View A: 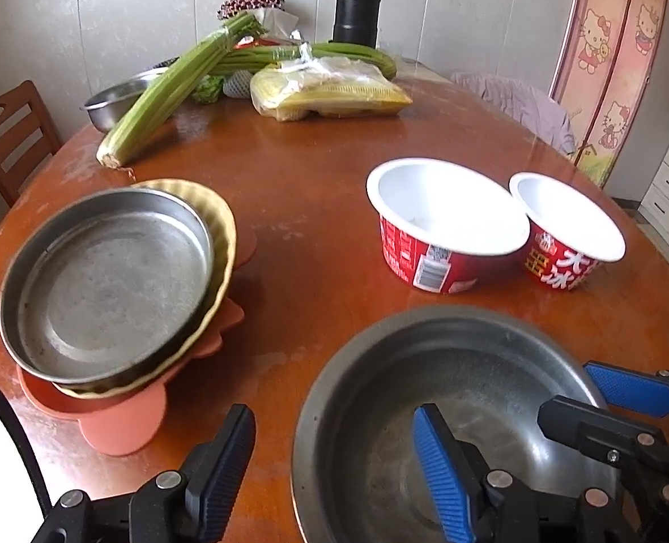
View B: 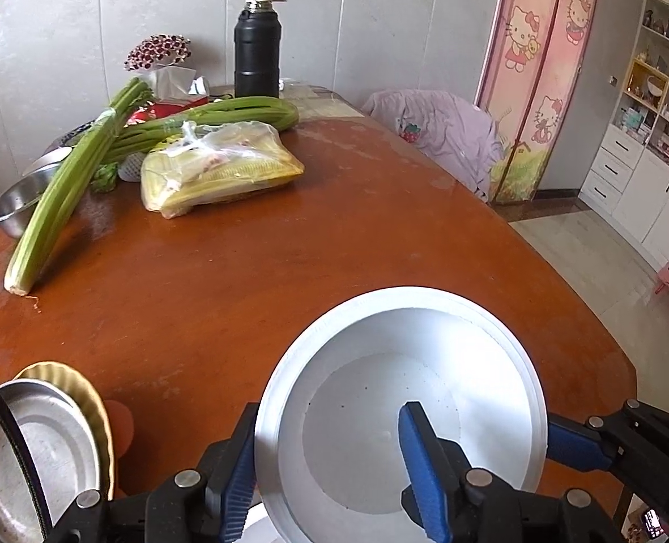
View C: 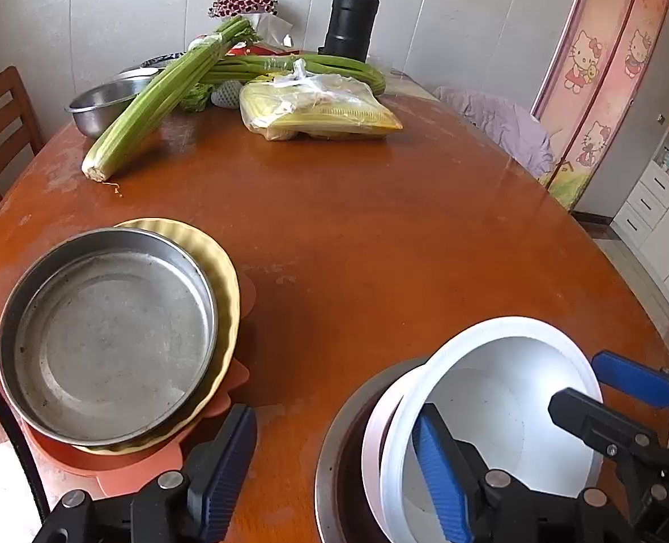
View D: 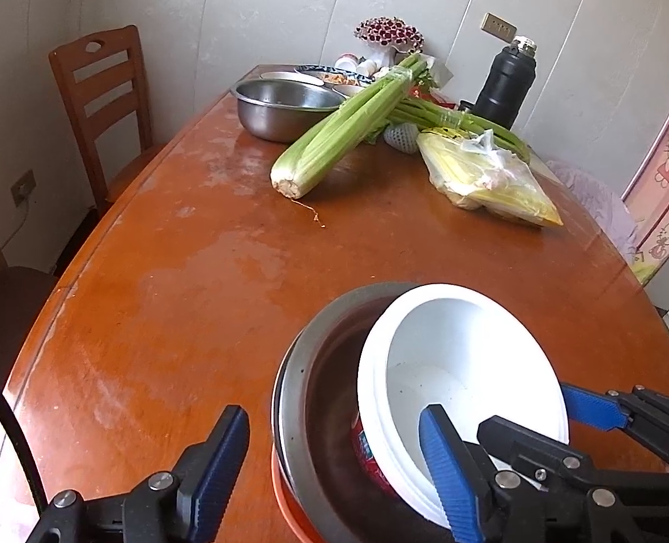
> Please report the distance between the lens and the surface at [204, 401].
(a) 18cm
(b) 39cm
a
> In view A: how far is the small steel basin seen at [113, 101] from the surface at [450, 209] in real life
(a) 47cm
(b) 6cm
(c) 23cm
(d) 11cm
a
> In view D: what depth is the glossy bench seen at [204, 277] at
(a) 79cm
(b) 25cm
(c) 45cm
b
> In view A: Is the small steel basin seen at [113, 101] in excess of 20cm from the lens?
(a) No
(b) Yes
b
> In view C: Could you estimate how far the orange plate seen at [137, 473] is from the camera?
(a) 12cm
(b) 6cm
a
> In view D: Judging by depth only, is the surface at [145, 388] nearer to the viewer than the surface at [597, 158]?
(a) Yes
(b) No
a
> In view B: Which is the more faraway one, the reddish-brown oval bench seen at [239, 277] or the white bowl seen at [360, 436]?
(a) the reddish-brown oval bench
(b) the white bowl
a
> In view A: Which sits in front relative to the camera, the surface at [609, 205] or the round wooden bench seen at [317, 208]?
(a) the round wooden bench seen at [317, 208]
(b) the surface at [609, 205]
a
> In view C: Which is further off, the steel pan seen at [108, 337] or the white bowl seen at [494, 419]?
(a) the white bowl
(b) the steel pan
b
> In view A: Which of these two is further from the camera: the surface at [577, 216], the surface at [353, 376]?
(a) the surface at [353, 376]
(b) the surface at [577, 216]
b
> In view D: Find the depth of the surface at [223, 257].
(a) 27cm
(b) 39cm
a
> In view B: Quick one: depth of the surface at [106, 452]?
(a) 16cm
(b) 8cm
a
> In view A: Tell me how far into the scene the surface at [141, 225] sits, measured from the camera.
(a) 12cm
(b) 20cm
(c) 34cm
b
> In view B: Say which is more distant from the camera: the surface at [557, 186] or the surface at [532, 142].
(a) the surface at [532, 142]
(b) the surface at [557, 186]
b
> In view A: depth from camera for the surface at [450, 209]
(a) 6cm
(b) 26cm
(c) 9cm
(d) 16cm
b
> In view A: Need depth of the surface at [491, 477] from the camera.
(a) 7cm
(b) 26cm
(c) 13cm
a
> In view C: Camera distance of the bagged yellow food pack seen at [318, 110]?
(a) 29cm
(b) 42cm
b
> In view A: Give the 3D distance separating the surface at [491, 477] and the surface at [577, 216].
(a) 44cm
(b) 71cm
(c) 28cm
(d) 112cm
c
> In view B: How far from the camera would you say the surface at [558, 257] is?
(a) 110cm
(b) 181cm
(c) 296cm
b
